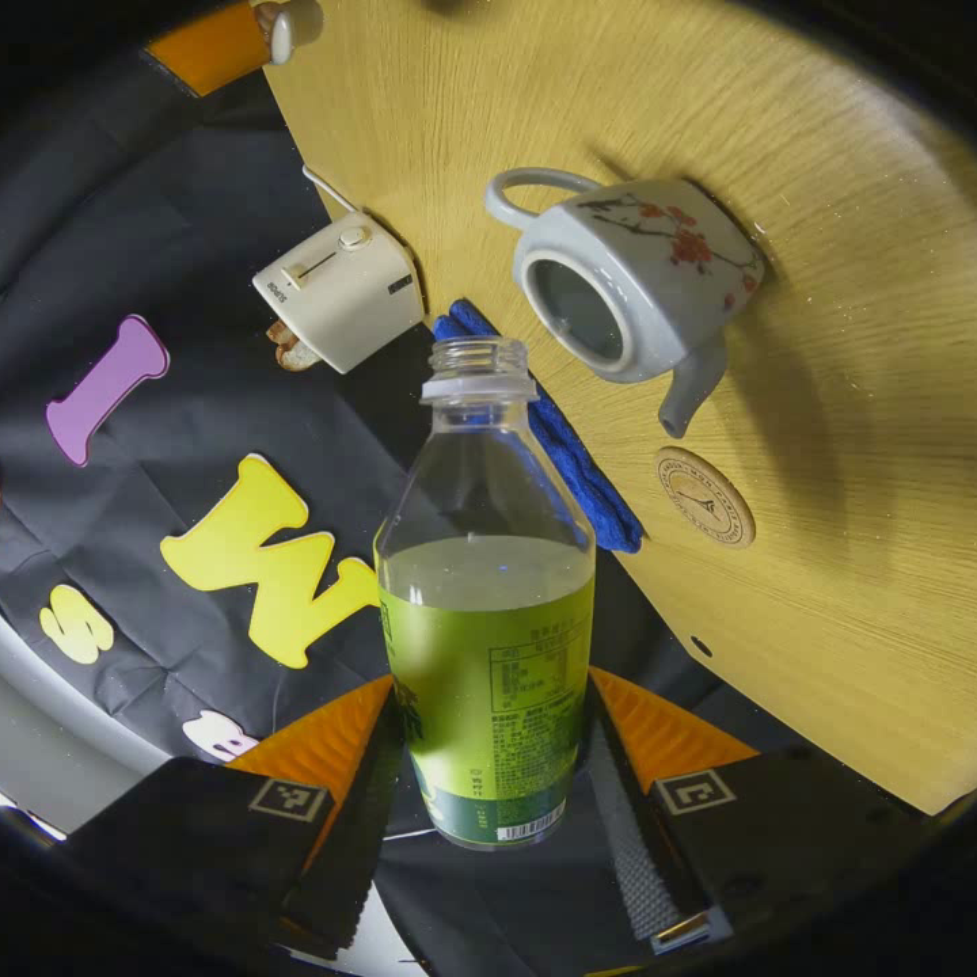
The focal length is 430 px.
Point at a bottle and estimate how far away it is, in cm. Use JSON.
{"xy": [482, 551], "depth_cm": 9.3}
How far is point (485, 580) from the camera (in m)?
0.091
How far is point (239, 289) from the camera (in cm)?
51.5
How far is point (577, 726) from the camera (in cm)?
11.2
